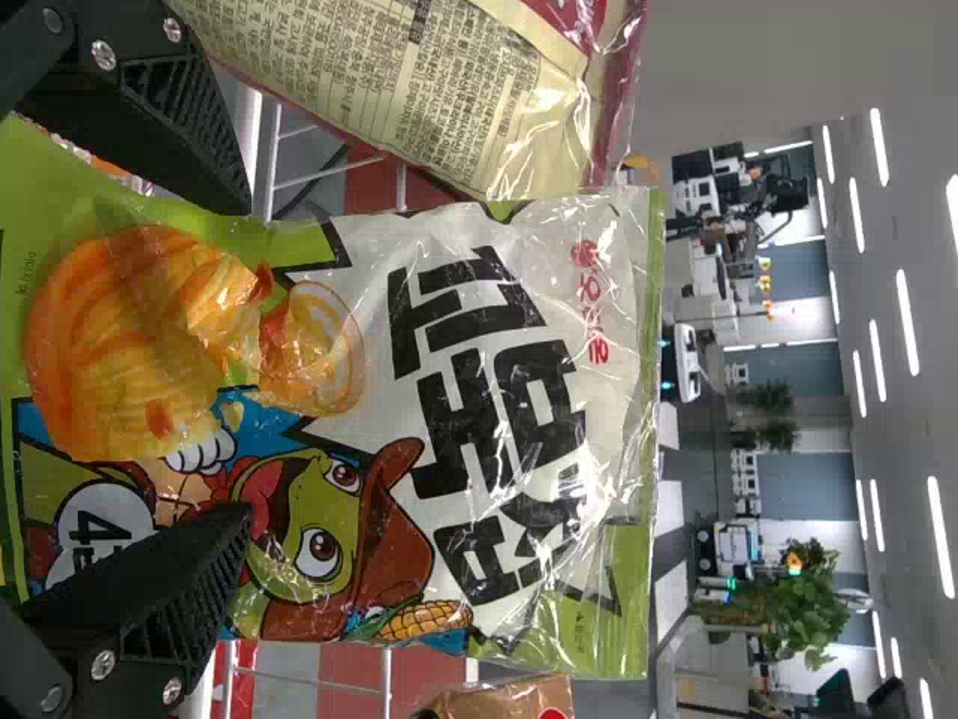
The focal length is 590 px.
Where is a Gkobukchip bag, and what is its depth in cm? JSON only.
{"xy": [424, 390], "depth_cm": 17.6}
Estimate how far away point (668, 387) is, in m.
3.79
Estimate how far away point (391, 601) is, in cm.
16.7
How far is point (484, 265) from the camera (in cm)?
18.7
